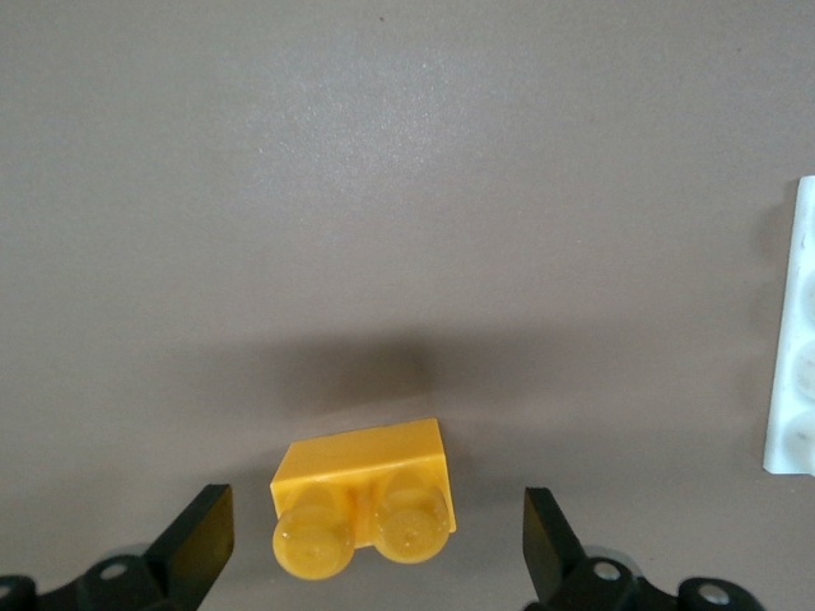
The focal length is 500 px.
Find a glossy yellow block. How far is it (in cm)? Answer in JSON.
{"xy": [369, 486], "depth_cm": 17.1}
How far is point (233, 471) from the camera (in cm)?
20.7
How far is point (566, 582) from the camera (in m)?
0.102
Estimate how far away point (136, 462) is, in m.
0.204
